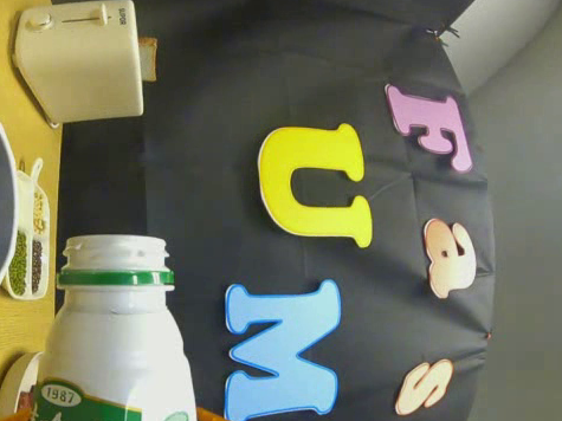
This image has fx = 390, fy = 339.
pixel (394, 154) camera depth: 98 cm
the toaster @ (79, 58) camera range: 39 cm
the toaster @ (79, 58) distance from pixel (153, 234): 44 cm
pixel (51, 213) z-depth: 54 cm
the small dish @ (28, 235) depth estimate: 38 cm
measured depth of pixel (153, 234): 73 cm
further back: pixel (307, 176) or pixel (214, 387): Pixel (307, 176)
